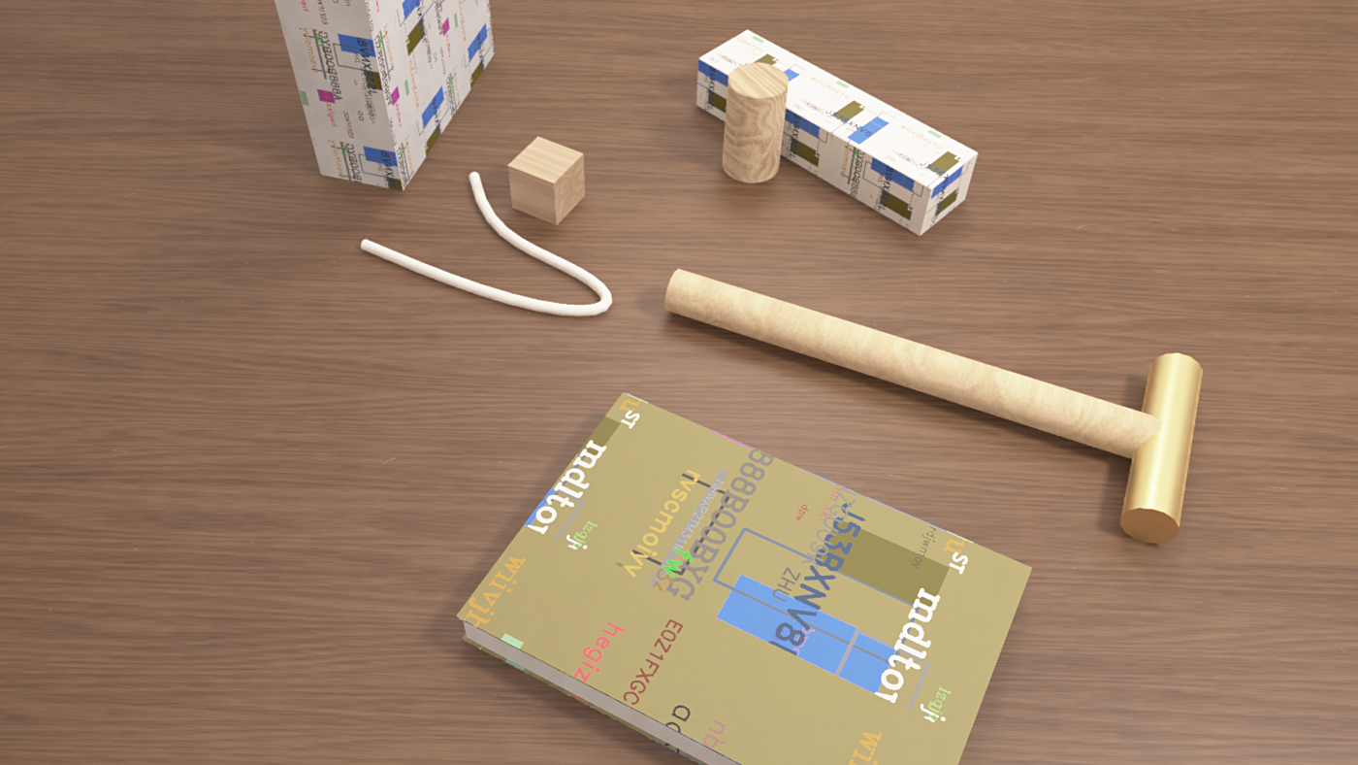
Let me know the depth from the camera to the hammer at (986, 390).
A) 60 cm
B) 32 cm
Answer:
A) 60 cm
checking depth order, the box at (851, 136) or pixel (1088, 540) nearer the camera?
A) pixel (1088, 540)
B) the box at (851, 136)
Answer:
A) pixel (1088, 540)
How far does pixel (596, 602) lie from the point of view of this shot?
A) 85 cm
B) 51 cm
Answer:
B) 51 cm
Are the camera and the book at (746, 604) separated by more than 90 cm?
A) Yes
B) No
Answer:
B) No
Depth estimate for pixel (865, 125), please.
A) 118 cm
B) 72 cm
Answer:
B) 72 cm
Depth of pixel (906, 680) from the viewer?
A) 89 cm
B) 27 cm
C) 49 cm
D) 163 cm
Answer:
C) 49 cm
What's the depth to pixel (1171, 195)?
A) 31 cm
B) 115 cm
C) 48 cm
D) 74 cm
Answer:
D) 74 cm
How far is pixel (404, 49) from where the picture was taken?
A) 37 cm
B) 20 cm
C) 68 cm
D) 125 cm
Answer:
C) 68 cm
